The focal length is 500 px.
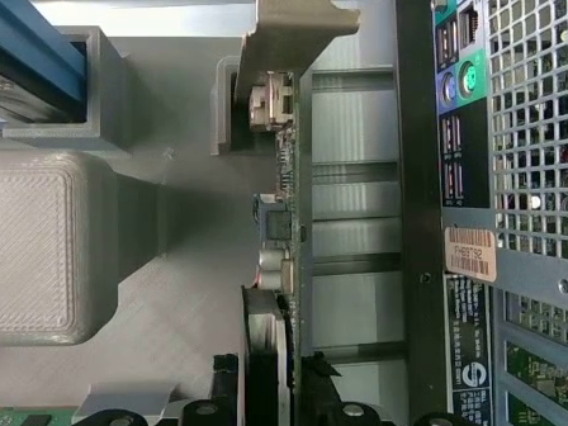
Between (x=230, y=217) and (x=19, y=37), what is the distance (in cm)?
11.3

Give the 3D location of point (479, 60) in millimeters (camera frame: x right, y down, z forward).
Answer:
(65, -51, 171)

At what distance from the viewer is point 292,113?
0.134 metres

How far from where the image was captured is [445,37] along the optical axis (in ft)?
0.632

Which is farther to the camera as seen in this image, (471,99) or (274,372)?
(471,99)

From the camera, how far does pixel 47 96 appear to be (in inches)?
5.51

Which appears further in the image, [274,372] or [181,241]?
[181,241]

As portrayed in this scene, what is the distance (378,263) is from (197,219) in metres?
0.081

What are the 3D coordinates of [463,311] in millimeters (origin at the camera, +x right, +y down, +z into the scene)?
(73, 40, 208)

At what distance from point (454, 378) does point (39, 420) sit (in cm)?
16.9

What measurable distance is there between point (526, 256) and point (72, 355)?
17.6 cm

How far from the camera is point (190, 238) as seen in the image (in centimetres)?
21.0

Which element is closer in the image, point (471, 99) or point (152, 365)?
point (471, 99)

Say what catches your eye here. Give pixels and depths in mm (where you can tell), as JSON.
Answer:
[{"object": "computer case", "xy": [566, 98], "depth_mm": 132}, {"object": "gpu", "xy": [285, 160]}, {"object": "grey holder tray", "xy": [187, 288], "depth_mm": 210}]

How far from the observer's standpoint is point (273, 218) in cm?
14.6

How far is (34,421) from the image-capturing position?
0.191 metres

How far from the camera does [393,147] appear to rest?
8.68 inches

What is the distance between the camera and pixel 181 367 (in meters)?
0.211
